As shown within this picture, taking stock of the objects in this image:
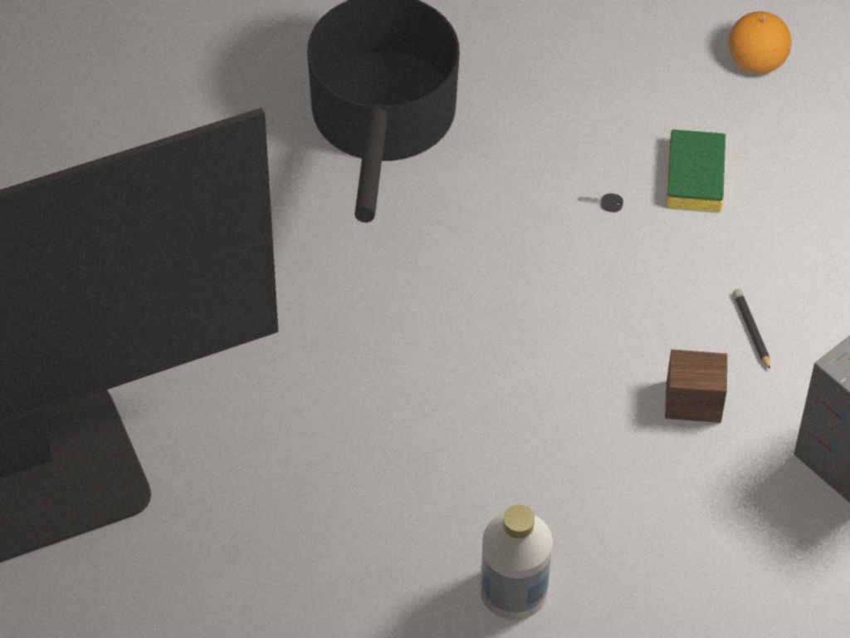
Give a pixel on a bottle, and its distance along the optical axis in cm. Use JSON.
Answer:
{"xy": [515, 563], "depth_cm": 252.2}

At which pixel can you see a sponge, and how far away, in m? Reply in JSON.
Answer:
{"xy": [696, 170], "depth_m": 2.906}

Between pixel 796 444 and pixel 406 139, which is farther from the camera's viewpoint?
pixel 406 139

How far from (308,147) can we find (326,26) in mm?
138

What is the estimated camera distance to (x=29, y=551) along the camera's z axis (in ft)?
8.65

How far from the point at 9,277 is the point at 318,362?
45.9 centimetres

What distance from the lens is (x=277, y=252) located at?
9.409 ft

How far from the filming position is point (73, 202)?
2.37 metres

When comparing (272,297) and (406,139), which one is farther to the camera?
(406,139)

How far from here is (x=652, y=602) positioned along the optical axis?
8.577ft

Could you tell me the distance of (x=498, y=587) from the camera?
2560mm

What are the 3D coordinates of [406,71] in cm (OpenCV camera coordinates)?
(-2.2, -28.5, 301.8)

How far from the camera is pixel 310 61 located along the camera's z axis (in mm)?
2905

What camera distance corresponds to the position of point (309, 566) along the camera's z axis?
2.63 metres

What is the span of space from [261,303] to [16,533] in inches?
13.44

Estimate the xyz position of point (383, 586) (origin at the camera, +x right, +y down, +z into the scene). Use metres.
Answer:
(-0.041, 0.268, 2.622)

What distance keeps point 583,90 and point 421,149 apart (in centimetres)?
20.8

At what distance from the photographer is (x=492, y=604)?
8.506ft

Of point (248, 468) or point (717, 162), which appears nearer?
point (248, 468)
